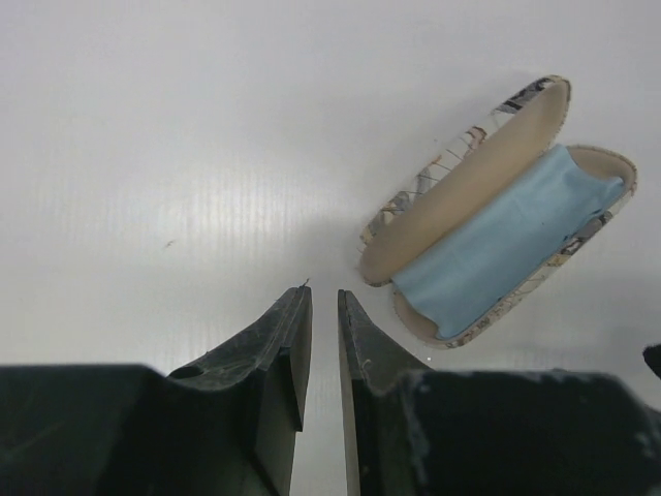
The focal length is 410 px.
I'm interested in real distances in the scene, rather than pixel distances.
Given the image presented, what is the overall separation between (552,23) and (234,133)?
220 millimetres

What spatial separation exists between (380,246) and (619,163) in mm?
147

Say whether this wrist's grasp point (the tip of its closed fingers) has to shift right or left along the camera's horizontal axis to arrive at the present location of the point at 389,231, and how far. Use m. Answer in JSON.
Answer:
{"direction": "right", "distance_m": 0.034}

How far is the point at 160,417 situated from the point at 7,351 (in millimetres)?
293

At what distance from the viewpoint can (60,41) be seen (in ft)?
0.820

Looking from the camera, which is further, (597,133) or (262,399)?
(597,133)

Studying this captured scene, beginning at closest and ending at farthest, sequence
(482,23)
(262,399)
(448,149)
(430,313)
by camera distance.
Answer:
(262,399), (448,149), (430,313), (482,23)

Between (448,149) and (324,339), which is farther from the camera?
(324,339)

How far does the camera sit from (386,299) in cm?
26.5

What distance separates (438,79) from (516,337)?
17.8cm

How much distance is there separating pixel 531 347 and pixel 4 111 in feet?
1.221

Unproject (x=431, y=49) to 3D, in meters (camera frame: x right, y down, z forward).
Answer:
(0.062, -0.131, 0.260)

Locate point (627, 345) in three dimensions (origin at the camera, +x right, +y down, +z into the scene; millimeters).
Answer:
(200, 64, 273)

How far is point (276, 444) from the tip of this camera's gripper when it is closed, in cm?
7.1

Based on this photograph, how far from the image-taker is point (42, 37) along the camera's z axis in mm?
249

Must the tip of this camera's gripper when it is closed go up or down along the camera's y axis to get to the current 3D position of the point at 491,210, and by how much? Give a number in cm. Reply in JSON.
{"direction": "up", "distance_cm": 4.1}

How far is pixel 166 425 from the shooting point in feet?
0.124

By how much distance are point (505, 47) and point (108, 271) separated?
0.294 meters

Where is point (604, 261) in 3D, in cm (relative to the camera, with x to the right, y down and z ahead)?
(18.2, 0.7, 27.0)

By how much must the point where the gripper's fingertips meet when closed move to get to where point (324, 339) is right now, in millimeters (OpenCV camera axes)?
(-2, 41, 114)

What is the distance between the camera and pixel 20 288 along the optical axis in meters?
0.252

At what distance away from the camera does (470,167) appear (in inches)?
8.78

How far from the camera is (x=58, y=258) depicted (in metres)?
0.253

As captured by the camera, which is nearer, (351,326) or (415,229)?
(351,326)

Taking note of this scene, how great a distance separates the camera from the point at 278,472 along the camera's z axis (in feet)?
0.281

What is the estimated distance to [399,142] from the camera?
261 millimetres

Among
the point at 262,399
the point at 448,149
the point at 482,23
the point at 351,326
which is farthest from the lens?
the point at 482,23
